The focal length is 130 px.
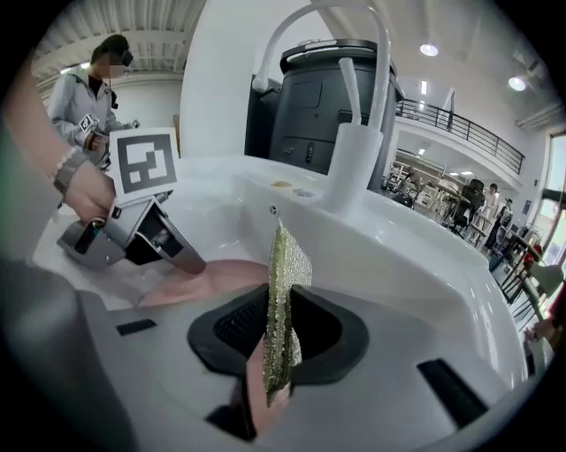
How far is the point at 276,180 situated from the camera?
0.279 meters

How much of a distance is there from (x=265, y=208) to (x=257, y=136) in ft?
2.428

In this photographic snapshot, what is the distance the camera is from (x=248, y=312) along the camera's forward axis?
0.072 metres

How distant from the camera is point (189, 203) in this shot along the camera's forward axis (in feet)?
0.816

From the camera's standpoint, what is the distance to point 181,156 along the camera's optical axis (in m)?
0.352

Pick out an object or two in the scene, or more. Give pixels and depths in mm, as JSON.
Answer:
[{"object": "scrubber", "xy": [289, 258], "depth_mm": 113}]

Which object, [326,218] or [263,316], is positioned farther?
[326,218]

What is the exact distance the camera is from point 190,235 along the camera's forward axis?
23.4cm

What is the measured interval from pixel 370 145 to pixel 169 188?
22.0cm

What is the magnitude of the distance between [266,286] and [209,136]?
516 millimetres

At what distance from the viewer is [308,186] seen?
0.261m

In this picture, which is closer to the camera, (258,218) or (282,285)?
(282,285)

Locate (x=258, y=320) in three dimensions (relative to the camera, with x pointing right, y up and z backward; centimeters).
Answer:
(-1.8, -7.1, -8.1)

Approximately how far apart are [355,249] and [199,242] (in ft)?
0.908

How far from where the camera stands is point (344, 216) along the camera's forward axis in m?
0.163

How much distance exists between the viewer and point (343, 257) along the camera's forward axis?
151 millimetres

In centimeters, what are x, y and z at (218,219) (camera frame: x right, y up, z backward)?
(-14.3, 0.4, -27.6)

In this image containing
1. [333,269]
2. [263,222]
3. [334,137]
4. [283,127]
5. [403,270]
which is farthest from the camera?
[283,127]
